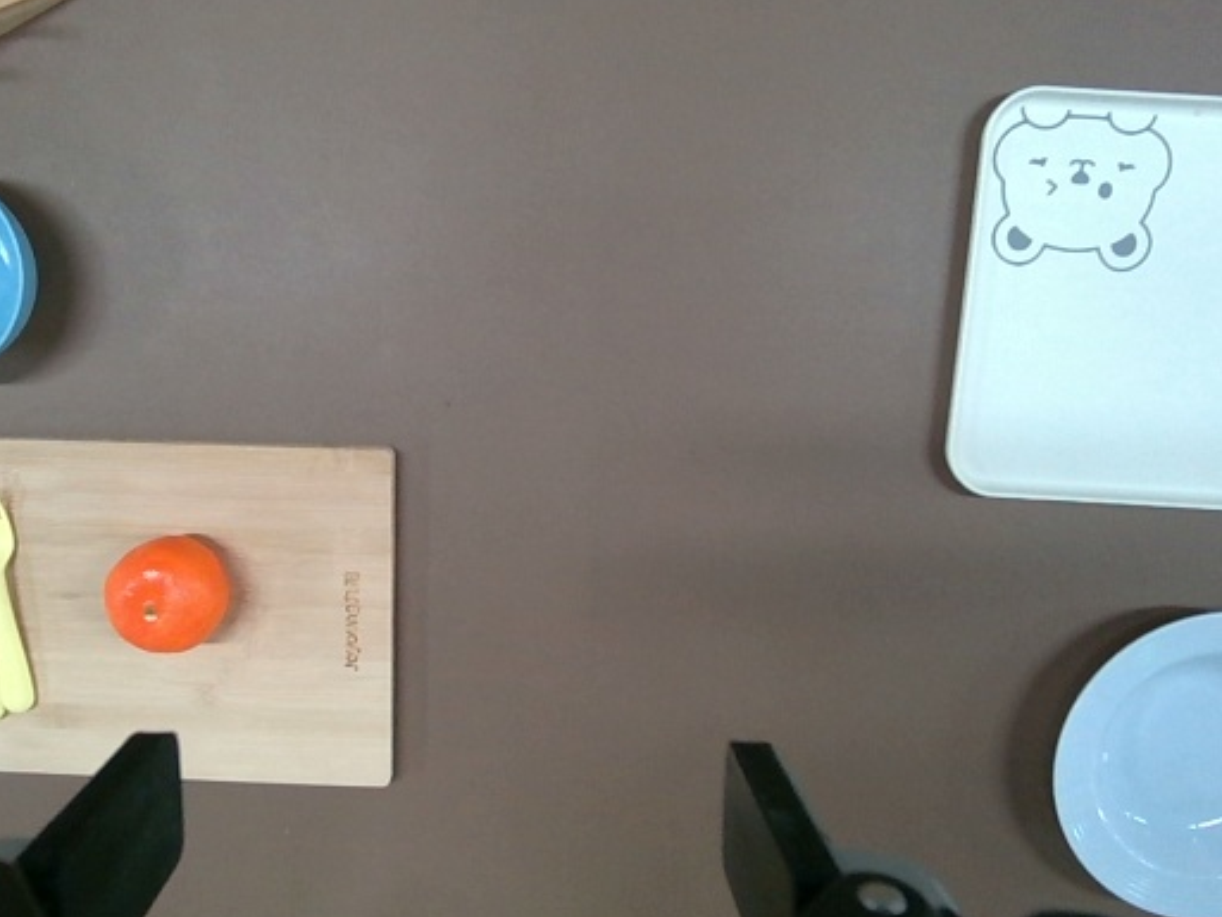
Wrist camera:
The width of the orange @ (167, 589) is three inches.
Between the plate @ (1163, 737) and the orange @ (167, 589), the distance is twenty-seven inches.
